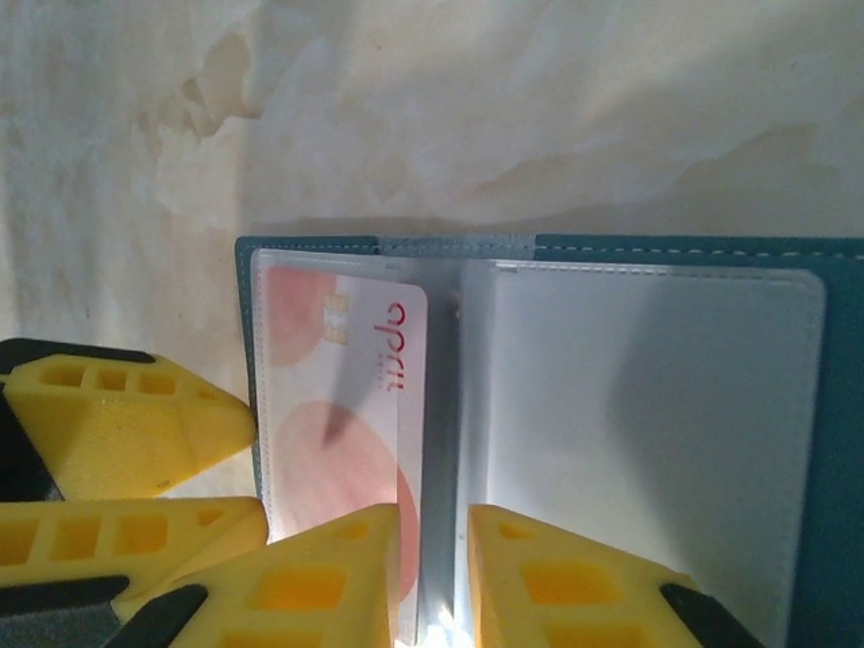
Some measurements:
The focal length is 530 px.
After the gripper moves 3 cm in its pointing direction, are the fingertips beyond the point level with the thin credit card @ <340, 340>?
Options: Yes | No

No

Assuming the camera doesn't move, which way should the card holder @ <631, 404> be pushed sideways so it sits in the horizontal centre of the image?
Options: left | right

left

In the wrist camera image, does the card holder @ <631, 404> need to be moved right or left to be at the thin credit card @ <340, 340>?
Options: right | left

left

